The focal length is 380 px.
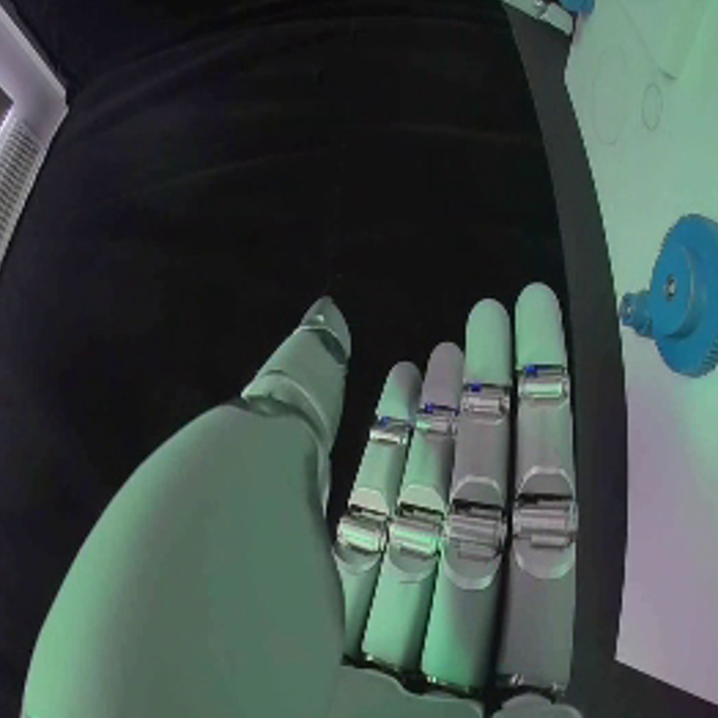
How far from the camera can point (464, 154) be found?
69.9cm

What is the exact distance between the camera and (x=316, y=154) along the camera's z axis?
75.0 cm

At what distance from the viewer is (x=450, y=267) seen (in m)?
0.64

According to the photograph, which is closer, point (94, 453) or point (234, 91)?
point (94, 453)

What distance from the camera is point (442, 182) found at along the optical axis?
0.69m

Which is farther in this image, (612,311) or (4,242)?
(4,242)

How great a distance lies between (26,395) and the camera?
70.2 cm

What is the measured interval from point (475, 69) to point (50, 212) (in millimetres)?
1228

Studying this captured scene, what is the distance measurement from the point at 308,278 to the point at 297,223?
10.6 centimetres

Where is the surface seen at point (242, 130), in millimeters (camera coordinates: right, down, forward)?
(-255, -446, 812)

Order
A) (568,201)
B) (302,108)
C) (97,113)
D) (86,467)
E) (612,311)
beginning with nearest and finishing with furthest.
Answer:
(612,311)
(568,201)
(86,467)
(302,108)
(97,113)

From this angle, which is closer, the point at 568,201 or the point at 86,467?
the point at 568,201

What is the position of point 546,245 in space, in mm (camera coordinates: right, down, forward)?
(332, -168, 623)

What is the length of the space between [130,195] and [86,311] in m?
0.27

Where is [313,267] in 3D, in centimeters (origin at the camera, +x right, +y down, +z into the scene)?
(-7.9, -13.4, 67.1)

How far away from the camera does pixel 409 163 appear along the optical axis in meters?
0.71

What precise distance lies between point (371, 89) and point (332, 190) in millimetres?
250

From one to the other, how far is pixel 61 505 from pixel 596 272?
0.94 m

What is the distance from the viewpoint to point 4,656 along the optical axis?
498 millimetres

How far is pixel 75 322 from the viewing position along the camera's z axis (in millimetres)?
735

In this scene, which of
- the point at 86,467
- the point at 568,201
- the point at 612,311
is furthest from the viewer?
the point at 86,467

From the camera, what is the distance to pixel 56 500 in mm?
606

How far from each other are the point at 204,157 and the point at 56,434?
631 millimetres
